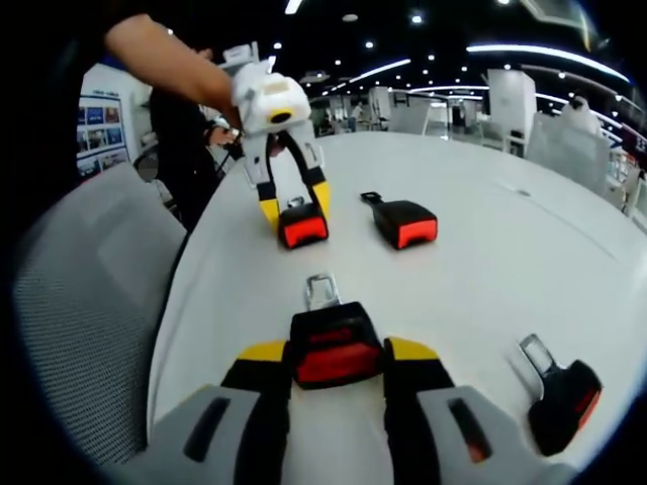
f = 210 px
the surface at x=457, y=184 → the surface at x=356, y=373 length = 15.0 inches
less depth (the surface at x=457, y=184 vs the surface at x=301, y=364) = the surface at x=301, y=364
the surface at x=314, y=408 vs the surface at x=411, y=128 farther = the surface at x=411, y=128
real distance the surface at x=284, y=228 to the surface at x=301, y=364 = 5.8 inches
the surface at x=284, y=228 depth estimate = 8.5 inches
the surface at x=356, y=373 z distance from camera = 3.8 inches
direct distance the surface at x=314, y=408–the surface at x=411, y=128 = 63.6 inches
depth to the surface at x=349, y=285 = 6.8 inches
